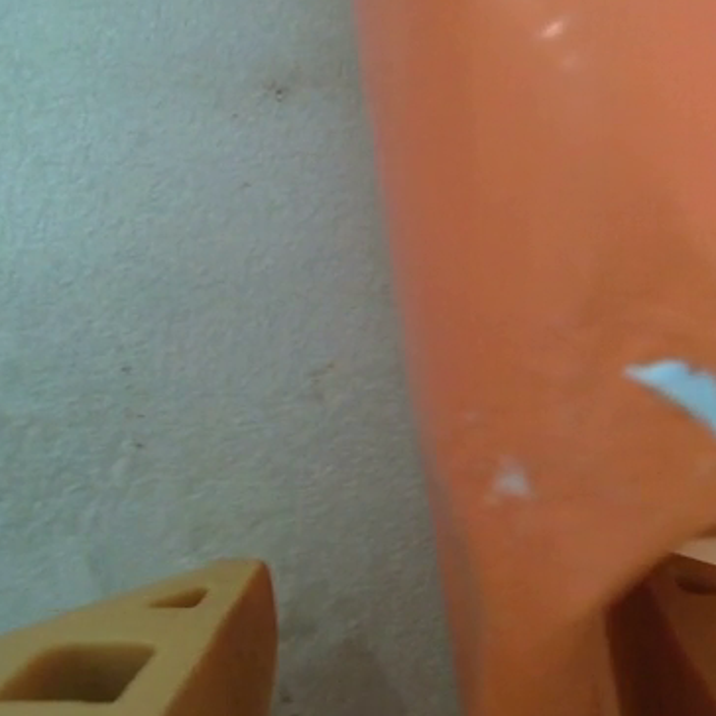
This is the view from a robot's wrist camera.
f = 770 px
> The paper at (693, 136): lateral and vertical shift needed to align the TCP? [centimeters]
right by 4.0 cm / up by 4.4 cm
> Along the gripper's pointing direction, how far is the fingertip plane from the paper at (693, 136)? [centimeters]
4.9 cm
